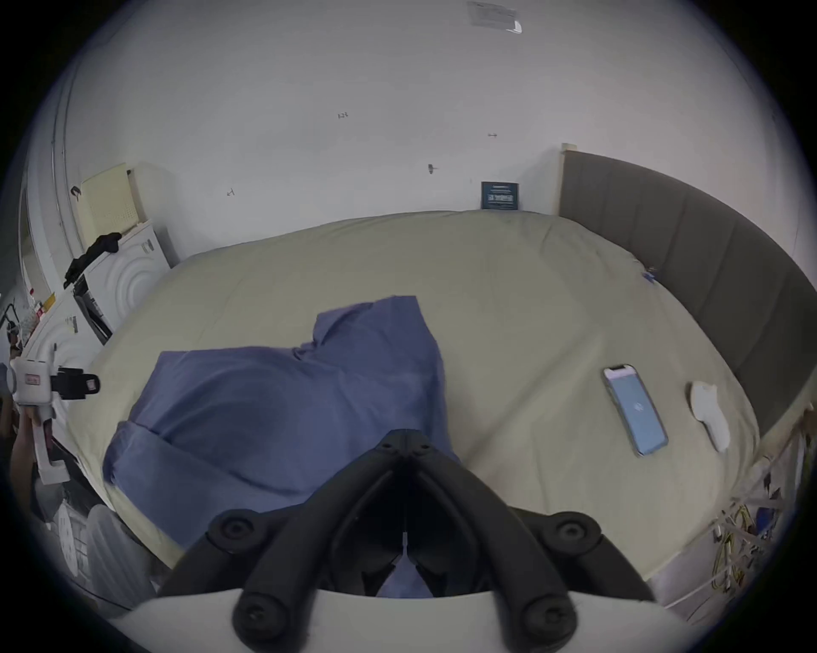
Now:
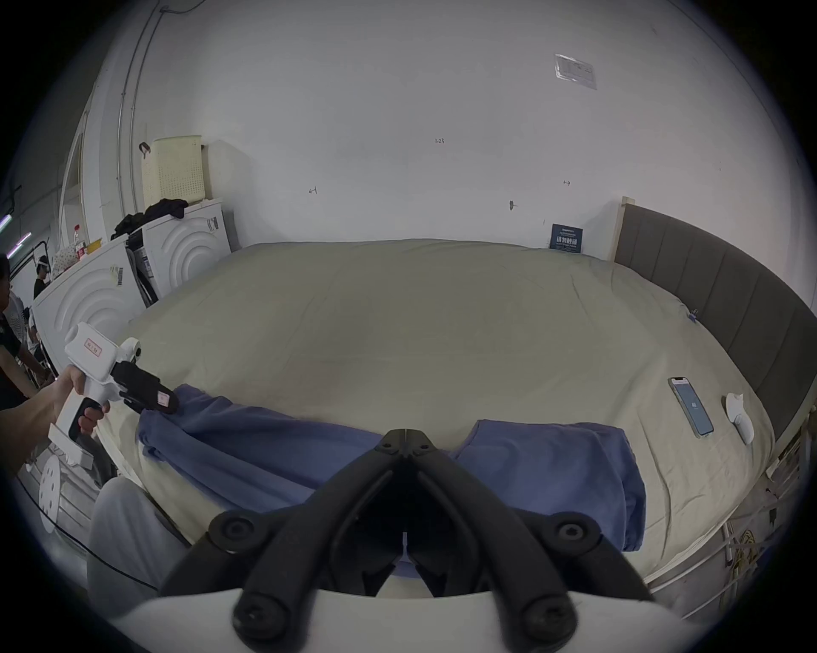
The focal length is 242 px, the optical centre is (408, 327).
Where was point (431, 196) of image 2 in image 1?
[343, 175]
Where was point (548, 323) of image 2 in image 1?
[431, 310]
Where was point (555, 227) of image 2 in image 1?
[485, 185]
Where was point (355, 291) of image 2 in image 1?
[245, 302]
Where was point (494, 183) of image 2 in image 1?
[409, 149]
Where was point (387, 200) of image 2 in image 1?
[300, 188]
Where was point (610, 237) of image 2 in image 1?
[553, 188]
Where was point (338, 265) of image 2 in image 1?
[245, 271]
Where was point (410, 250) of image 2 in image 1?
[318, 239]
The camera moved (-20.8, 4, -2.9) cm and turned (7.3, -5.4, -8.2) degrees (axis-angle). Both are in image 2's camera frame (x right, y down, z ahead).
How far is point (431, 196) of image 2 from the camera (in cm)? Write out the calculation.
Match in image 1: (343, 175)
Lens distortion: too large to triangulate
Depth by eye ≈ 100.5 cm
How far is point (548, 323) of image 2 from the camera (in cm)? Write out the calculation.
Match in image 1: (431, 310)
Lens distortion: too large to triangulate
Depth by eye ≈ 44.5 cm
